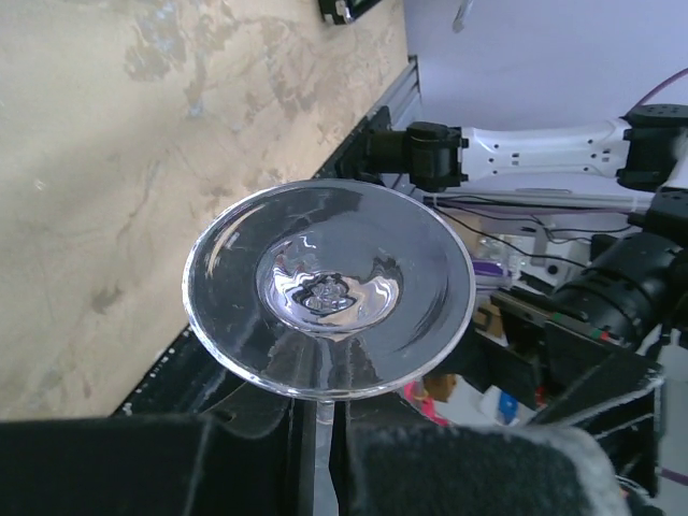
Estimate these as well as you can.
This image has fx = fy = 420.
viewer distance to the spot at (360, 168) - 60.5 cm
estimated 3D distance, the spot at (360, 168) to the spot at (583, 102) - 46.5 cm
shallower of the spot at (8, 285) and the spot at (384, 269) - the spot at (384, 269)
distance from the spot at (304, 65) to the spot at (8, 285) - 36.1 cm
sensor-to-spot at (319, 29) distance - 48.7 cm
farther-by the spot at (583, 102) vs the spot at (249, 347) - 66.5 cm
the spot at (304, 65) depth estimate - 46.7 cm
